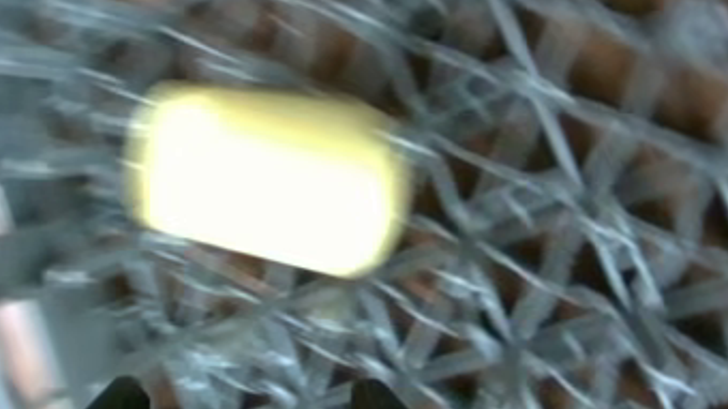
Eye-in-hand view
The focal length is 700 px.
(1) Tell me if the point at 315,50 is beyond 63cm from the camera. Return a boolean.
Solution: False
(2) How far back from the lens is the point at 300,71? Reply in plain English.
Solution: Along the camera's viewing axis, the point at 300,71 is 31.8cm out.
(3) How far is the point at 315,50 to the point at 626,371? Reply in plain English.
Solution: The point at 626,371 lies at a distance from the point at 315,50 of about 19.0cm.
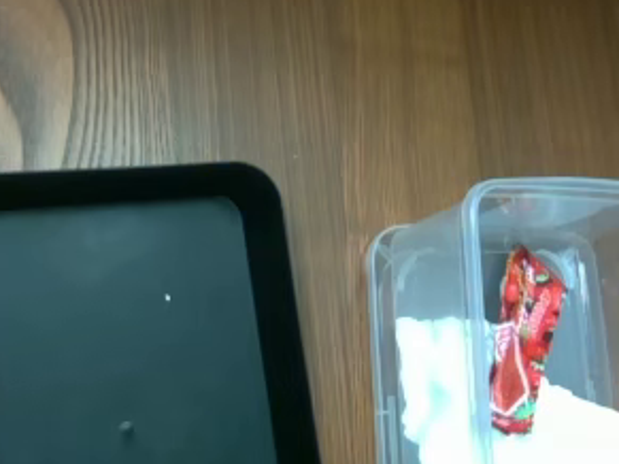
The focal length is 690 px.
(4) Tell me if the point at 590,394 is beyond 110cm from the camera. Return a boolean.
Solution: False
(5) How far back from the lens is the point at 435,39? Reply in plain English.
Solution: Along the camera's viewing axis, the point at 435,39 is 50.1cm out.
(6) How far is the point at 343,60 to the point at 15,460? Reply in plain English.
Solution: The point at 15,460 lies at a distance from the point at 343,60 of about 31.3cm.
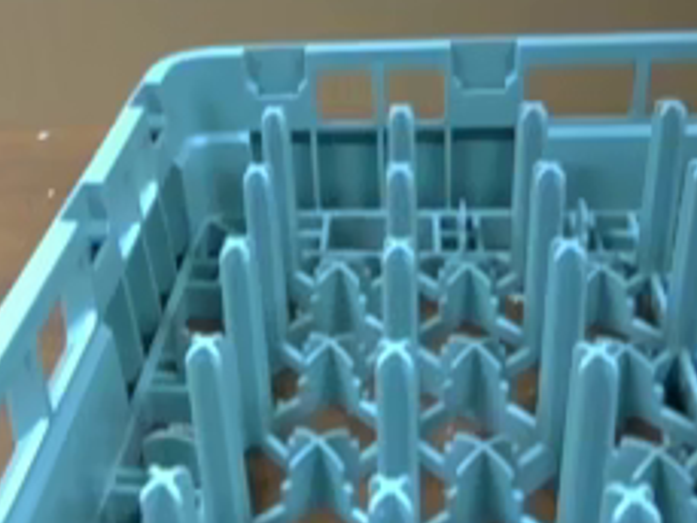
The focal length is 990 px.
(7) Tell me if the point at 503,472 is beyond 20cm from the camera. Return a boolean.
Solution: True
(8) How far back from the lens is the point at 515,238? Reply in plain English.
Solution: Along the camera's viewing axis, the point at 515,238 is 44.7cm out.
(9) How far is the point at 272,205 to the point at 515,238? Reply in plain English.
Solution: The point at 515,238 lies at a distance from the point at 272,205 of about 11.1cm.
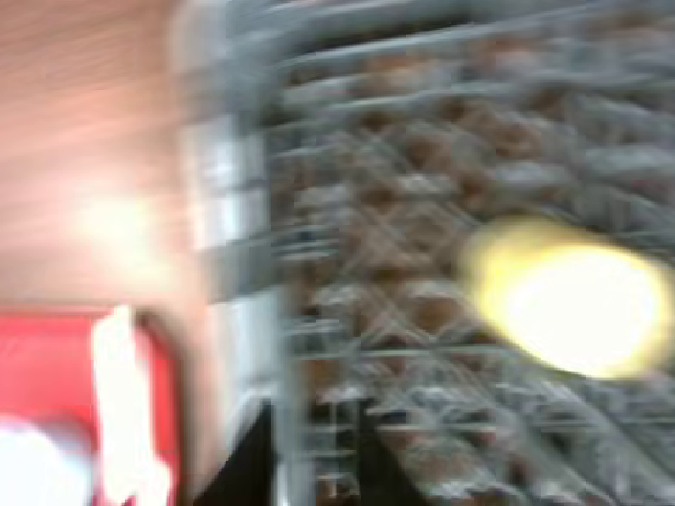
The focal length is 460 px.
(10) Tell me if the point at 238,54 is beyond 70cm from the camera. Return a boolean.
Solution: False
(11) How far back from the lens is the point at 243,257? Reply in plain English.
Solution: Along the camera's viewing axis, the point at 243,257 is 27.3cm out.
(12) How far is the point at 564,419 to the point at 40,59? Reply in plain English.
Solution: The point at 40,59 lies at a distance from the point at 564,419 of about 47.9cm.
